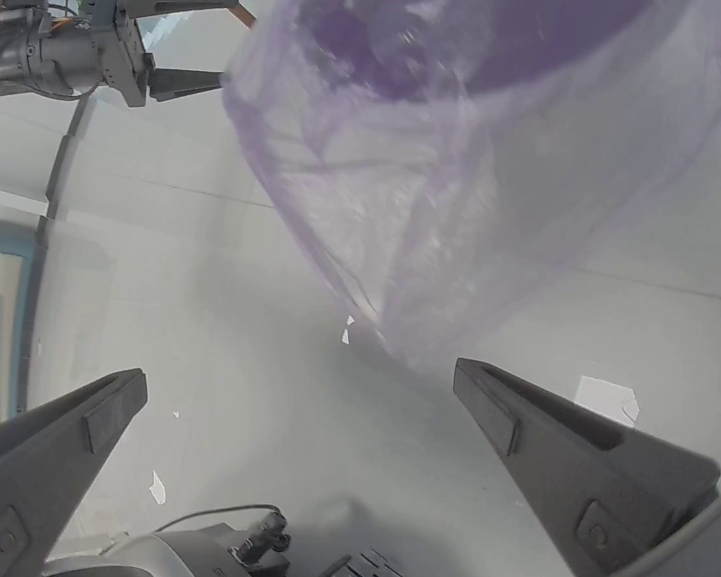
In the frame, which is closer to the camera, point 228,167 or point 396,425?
point 396,425

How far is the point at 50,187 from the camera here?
2.260 metres

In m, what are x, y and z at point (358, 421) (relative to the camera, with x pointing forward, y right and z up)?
(0.398, 0.001, -0.157)

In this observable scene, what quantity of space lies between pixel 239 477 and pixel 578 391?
0.491m

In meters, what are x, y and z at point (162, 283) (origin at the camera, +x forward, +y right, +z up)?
(0.720, -0.470, -0.004)

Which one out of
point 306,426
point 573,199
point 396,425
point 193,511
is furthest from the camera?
point 193,511

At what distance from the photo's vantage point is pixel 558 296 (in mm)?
292

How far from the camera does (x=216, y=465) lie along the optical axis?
1.767 feet

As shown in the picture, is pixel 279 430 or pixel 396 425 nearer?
pixel 396 425

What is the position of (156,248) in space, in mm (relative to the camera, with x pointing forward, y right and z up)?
(762, -525, 84)

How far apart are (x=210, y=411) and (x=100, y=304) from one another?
803mm

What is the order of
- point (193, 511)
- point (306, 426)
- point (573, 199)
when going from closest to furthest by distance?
point (573, 199) → point (306, 426) → point (193, 511)

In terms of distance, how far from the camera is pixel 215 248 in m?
0.600

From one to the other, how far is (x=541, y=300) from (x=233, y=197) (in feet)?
1.718

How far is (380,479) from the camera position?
14.80 inches

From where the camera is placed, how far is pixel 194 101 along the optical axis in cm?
75.1

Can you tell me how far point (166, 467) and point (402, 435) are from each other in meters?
0.579

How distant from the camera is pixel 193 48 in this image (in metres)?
0.793

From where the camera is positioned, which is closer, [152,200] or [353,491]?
[353,491]

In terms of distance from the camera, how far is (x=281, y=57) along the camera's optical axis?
173 millimetres

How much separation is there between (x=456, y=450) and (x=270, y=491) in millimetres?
297

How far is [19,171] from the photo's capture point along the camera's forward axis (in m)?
1.981

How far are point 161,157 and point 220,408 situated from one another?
744 millimetres
